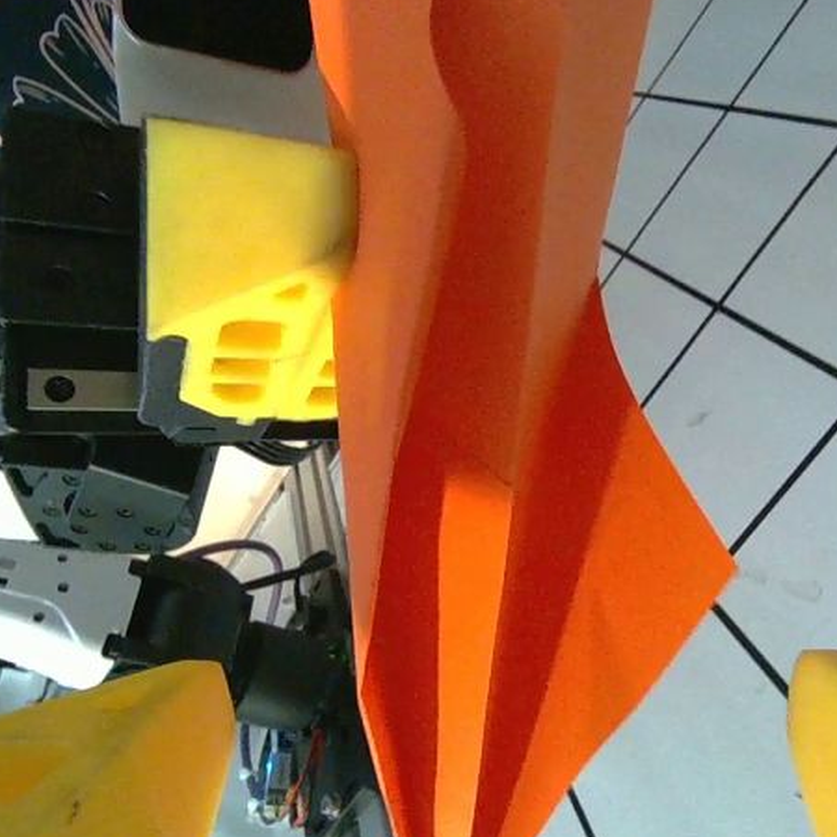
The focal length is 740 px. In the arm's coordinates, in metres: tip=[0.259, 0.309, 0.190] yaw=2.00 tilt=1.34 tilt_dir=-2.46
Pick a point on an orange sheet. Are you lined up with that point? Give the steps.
Orange sheet: pixel (536, 557)
Spot straight below the gripper: (508, 697)
Error right in the image ≈ 0.011 m
Error up in the image ≈ 0.014 m
Image right, in the arm's axes = (cos(yaw), sin(yaw)) = (cos(2.00), sin(2.00)) = (-0.416, 0.909)
Image up, in the arm's axes = (-sin(yaw), cos(yaw)) = (-0.909, -0.416)
Move = error right × image right + error up × image up = 0.011 × (-0.416, 0.909) + 0.014 × (-0.909, -0.416) = (-0.017, 0.004) m
Target = tip + move = (0.259, 0.309) + (-0.017, 0.004) = (0.242, 0.313) m
Distance to move = √((-0.017)² + 0.004²) = 0.017 m
Lined up (within 0.02 m)? 0.017 < 0.02, so yes
